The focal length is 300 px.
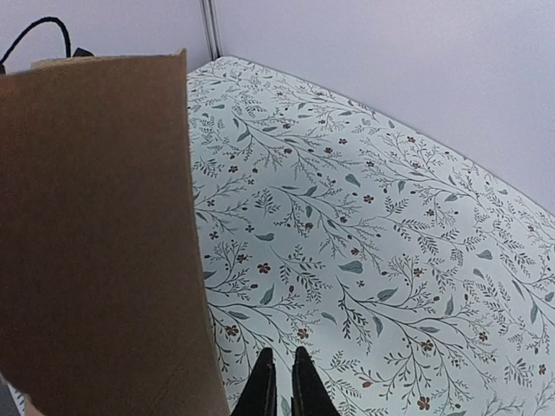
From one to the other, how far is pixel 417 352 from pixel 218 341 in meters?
0.253

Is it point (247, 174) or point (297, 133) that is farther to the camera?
point (297, 133)

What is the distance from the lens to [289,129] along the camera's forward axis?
57.4 cm

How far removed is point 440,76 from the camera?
0.452 meters

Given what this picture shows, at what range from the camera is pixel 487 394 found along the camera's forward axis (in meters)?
0.263

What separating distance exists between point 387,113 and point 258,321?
1.628ft

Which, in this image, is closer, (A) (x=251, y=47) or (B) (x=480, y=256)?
(B) (x=480, y=256)

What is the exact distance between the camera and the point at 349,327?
1.125 feet

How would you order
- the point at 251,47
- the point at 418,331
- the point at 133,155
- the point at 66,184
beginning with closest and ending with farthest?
the point at 66,184 → the point at 133,155 → the point at 418,331 → the point at 251,47

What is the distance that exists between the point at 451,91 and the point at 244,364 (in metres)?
0.557

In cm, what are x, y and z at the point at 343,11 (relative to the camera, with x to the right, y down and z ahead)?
(13.0, -39.0, 49.5)

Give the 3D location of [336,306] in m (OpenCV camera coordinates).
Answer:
(0.074, 0.128, 0.361)

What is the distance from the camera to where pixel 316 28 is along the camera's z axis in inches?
22.23

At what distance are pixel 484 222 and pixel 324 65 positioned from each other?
0.474 m

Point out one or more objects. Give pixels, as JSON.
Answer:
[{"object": "cardboard", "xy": [96, 235]}]

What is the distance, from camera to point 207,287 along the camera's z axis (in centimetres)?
38.4

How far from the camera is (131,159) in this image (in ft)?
0.375

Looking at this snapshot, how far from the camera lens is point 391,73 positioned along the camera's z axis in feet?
1.715
